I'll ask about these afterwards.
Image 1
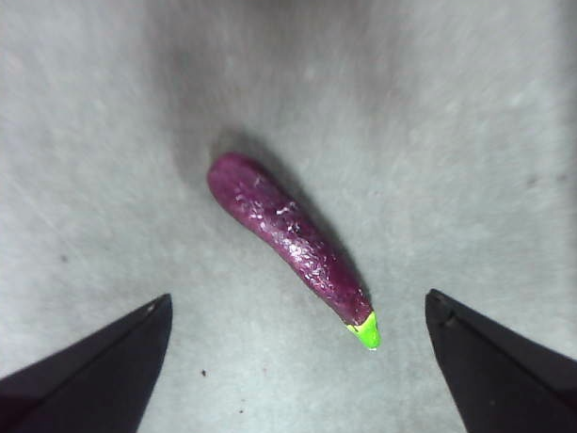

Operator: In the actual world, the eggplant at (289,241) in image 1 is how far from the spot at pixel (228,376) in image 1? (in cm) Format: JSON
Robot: {"value_cm": 11.5}
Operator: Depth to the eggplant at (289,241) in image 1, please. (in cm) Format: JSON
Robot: {"value_cm": 27.1}
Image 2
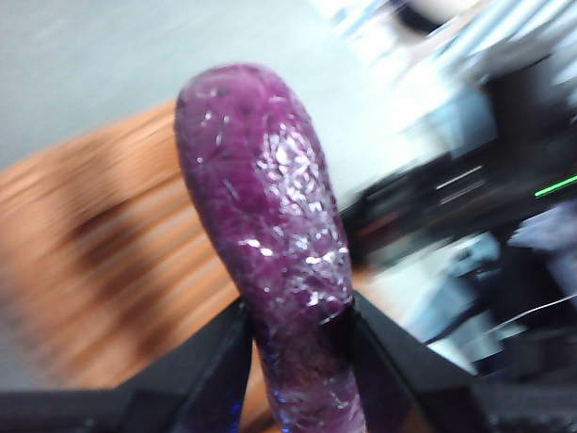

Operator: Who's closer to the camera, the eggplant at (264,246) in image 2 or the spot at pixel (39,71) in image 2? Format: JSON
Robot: {"value": "eggplant at (264,246) in image 2"}
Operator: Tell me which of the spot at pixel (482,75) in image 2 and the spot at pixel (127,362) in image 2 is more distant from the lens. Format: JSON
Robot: {"value": "spot at pixel (127,362) in image 2"}
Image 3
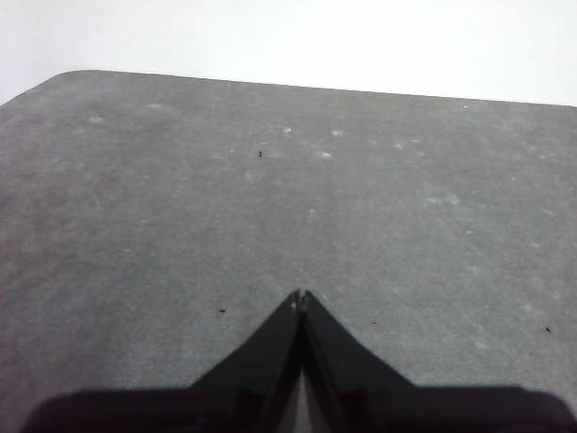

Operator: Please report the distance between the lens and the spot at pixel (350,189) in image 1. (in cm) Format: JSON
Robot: {"value_cm": 30.9}
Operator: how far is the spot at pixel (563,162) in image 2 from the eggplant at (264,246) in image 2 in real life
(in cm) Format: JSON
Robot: {"value_cm": 19.9}
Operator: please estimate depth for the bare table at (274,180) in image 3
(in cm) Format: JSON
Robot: {"value_cm": 43.4}
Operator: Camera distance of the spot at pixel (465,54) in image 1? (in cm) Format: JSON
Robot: {"value_cm": 31.0}
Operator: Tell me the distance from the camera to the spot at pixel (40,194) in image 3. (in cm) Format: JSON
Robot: {"value_cm": 38.7}
